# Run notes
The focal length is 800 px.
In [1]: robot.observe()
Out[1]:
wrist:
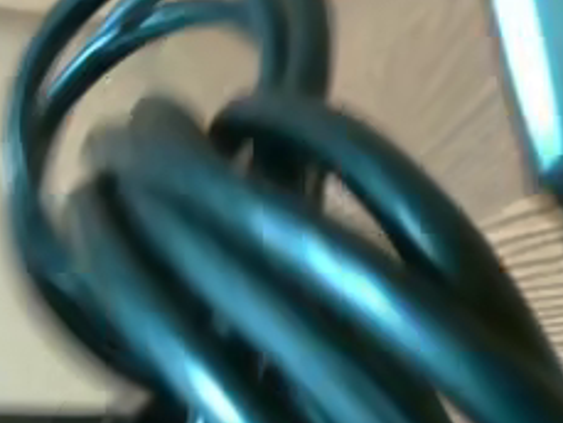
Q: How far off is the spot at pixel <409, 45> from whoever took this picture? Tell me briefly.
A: That's 0.459 metres.
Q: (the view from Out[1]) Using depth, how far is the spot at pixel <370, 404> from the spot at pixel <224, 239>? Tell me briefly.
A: Around 0.021 metres, point to point.
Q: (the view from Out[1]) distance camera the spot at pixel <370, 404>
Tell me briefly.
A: Its depth is about 0.068 metres.
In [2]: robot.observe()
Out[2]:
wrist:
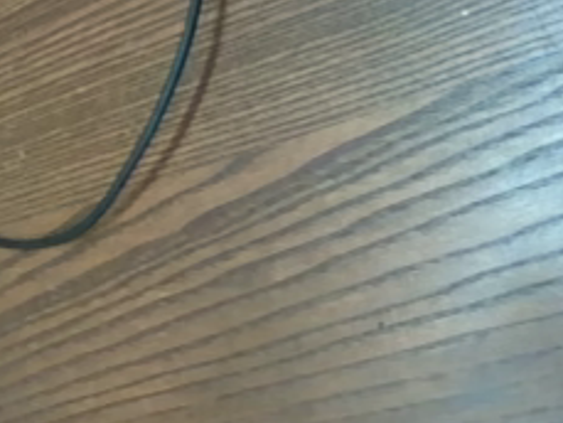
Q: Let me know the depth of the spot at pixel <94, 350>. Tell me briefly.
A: I'd estimate 0.329 metres.
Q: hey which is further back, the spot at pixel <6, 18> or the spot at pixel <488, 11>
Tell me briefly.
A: The spot at pixel <6, 18>, it's more distant.
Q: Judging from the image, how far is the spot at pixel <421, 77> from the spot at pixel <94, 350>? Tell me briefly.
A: Somewhere around 0.173 metres.
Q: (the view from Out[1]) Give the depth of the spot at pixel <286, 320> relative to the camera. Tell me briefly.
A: Depth: 0.071 metres.
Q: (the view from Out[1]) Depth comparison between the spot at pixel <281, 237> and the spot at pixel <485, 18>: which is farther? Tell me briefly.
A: The farther one is the spot at pixel <485, 18>.
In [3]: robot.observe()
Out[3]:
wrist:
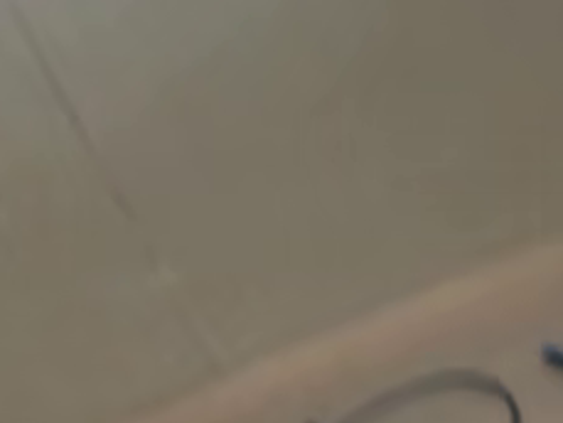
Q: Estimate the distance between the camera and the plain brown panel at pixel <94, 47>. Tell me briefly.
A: Roughly 0.621 metres.
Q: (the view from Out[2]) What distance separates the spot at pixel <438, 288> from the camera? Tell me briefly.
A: 0.260 metres or so.
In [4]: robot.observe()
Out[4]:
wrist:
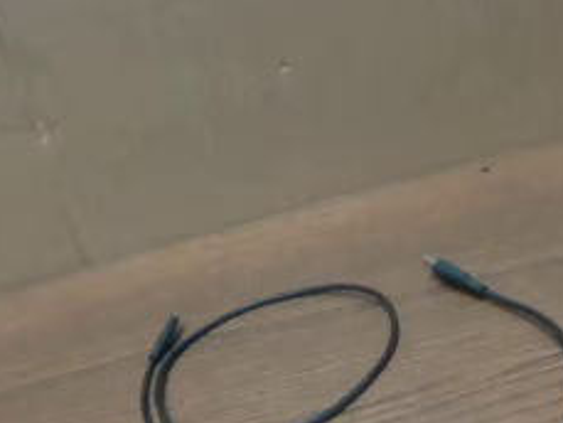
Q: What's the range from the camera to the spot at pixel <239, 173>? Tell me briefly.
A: 0.628 metres, roughly.
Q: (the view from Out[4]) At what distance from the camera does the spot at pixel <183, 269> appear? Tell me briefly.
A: It's about 0.595 metres away.
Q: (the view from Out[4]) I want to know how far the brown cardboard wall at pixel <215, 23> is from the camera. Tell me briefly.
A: Maybe 0.583 metres.
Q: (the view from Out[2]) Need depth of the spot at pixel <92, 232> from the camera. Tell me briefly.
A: 0.327 metres, roughly.
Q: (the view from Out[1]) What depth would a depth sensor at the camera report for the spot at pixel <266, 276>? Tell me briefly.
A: Roughly 0.073 metres from the viewpoint.
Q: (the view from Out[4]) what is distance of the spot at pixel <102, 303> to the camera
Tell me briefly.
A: That's 0.580 metres.
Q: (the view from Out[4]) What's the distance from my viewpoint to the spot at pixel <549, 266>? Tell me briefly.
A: The spot at pixel <549, 266> sits about 0.464 metres away.
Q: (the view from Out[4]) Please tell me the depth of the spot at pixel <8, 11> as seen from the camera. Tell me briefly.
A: It's 0.575 metres away.
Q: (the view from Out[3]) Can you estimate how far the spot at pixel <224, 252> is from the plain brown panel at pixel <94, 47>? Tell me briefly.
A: Estimated: 0.197 metres.
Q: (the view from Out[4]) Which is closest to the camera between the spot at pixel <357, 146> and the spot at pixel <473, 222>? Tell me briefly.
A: The spot at pixel <473, 222> is nearer the lens.
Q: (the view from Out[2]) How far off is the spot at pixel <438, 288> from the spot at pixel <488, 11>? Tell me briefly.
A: Close to 0.088 metres.
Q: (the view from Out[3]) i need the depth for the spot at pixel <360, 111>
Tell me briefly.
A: I'd estimate 0.636 metres.
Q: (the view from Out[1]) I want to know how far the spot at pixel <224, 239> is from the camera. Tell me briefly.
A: I'd say 0.076 metres.
